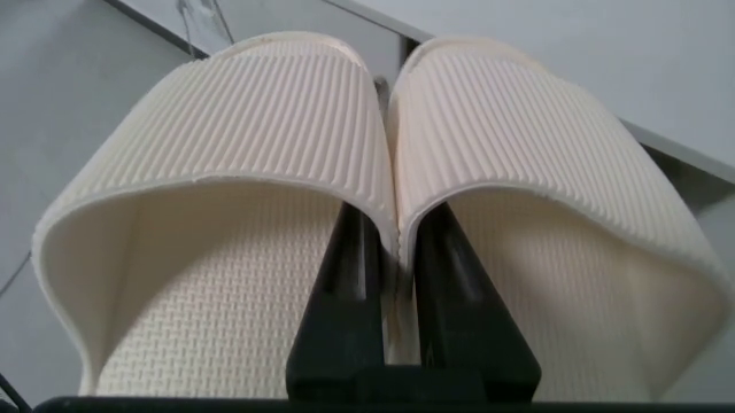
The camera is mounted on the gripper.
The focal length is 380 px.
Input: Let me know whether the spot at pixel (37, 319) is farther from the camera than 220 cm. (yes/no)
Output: no
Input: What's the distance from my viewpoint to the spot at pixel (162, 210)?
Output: 13.1 cm
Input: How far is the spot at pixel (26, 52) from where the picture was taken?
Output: 165.0 cm
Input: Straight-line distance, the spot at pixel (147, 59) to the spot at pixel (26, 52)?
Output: 56.5 cm
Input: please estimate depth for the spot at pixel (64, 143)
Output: 142.3 cm
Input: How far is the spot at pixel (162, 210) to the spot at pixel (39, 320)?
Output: 140.1 cm
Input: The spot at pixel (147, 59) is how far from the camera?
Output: 158.6 cm
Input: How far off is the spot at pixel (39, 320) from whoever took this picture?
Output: 113.8 cm
